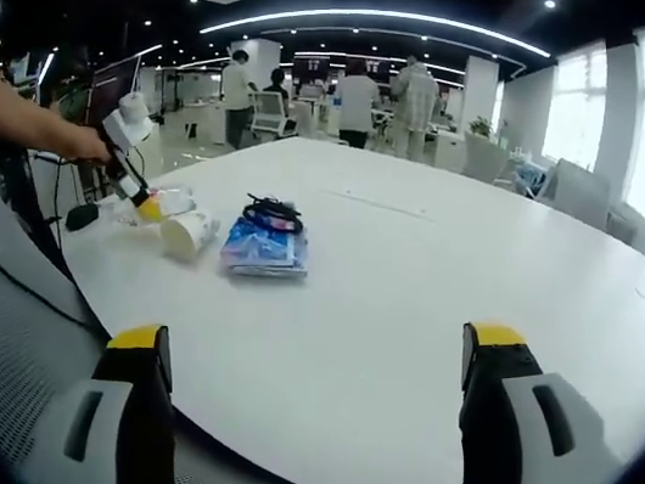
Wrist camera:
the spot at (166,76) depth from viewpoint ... 418 cm
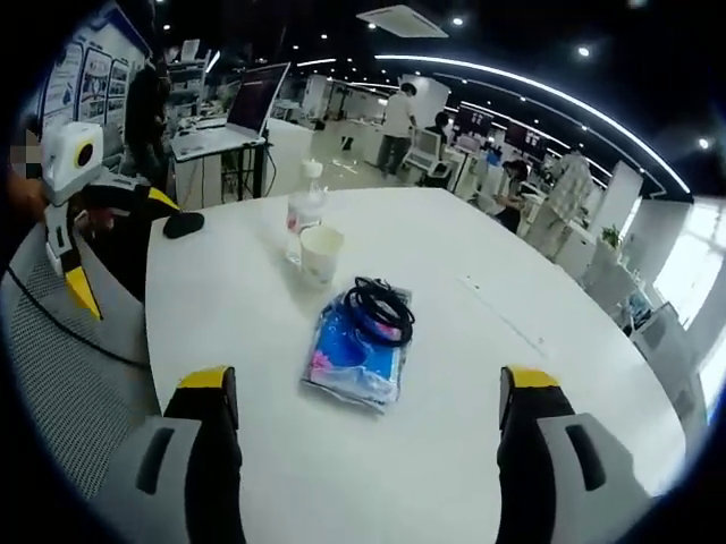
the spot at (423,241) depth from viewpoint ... 60 cm
